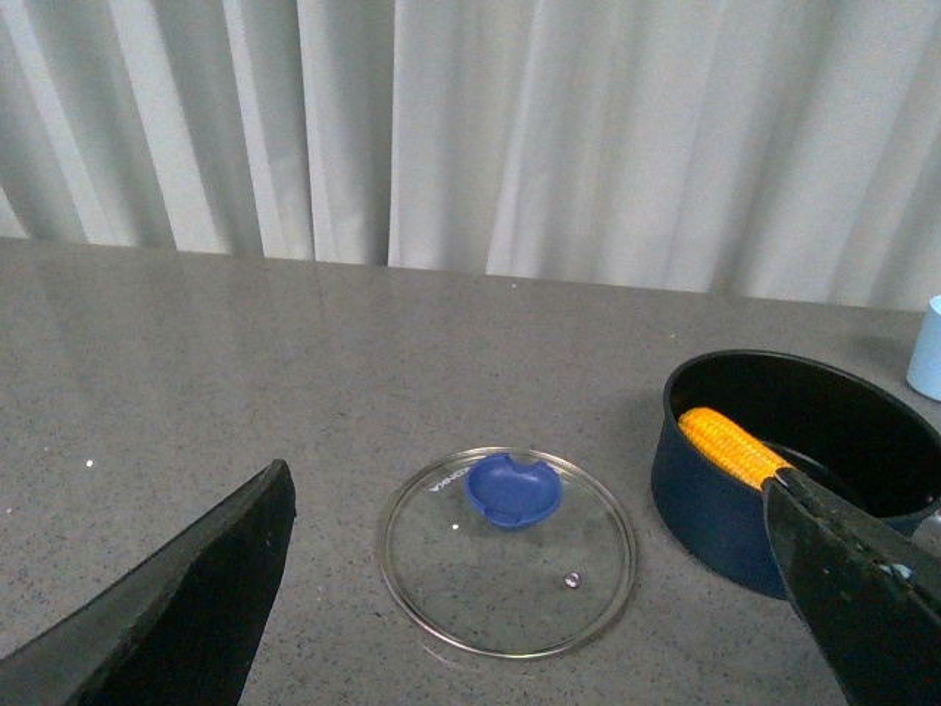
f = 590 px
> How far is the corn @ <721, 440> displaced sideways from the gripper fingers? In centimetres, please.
right by 16.4 centimetres
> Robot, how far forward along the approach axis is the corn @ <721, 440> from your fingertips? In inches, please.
about 9.5 inches
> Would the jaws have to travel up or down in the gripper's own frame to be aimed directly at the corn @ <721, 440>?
down
